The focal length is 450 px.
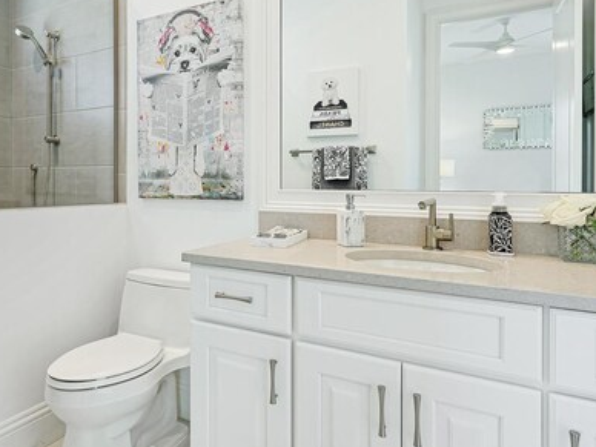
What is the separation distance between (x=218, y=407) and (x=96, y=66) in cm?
171

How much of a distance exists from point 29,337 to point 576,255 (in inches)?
74.1

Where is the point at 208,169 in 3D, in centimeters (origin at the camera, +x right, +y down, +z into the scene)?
(-40, -24, 191)

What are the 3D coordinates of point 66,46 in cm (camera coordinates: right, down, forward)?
(-118, -90, 207)

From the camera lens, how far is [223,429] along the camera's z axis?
1.38m

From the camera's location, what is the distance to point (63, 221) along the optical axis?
183cm

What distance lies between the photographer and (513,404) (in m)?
1.08

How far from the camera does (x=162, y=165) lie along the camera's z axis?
201 centimetres

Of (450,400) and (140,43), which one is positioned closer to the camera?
(450,400)

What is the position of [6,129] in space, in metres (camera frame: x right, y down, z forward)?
(-1.46, -0.47, 2.03)

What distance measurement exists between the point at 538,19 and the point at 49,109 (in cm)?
210

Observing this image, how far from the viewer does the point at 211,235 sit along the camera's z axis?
196 centimetres

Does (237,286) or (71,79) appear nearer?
(237,286)

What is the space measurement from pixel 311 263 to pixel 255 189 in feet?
2.23

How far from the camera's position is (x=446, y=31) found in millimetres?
1600

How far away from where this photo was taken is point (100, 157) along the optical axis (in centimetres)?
214

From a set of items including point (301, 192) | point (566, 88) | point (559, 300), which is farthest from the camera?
point (301, 192)

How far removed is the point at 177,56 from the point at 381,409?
160 centimetres

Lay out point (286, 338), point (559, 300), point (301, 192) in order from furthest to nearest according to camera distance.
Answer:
1. point (301, 192)
2. point (286, 338)
3. point (559, 300)

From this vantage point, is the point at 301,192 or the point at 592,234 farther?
the point at 301,192

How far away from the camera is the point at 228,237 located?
1923 millimetres

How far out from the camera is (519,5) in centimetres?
152

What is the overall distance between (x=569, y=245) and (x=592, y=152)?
31 cm
